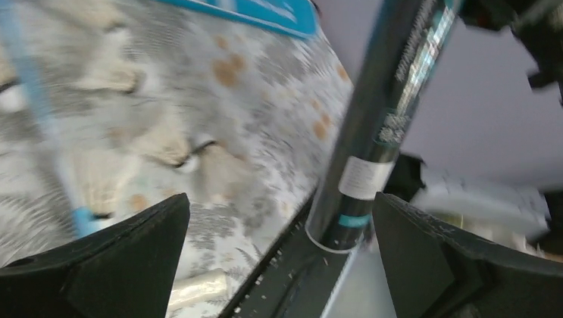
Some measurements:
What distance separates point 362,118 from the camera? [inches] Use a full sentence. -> Relative to the camera, point 362,118 sits at a depth of 11.8 in.
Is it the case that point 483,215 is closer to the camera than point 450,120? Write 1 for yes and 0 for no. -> 1
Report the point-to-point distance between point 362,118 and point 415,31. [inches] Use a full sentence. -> As the crow flies, point 362,118 to point 415,31 is 3.3 in.
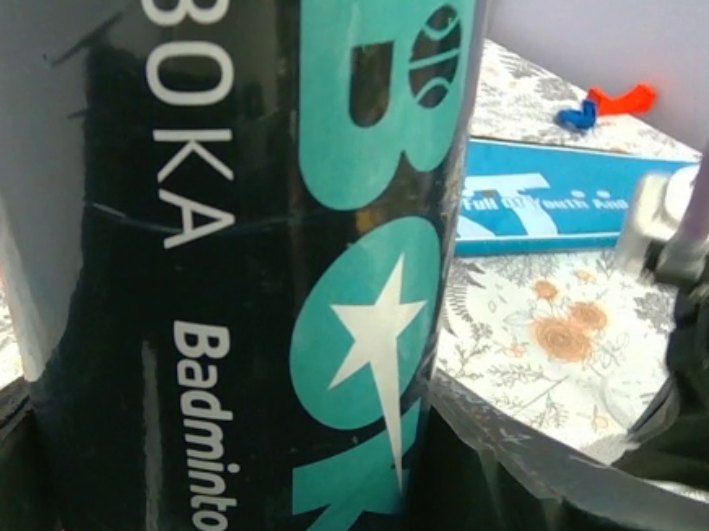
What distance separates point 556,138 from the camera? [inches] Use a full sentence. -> Relative to the camera, point 556,138 sits at a depth of 31.5 in.
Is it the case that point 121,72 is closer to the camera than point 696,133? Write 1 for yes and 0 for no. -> 1
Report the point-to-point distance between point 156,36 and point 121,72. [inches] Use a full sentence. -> As the crow flies, point 156,36 to point 121,72 is 0.2 in.
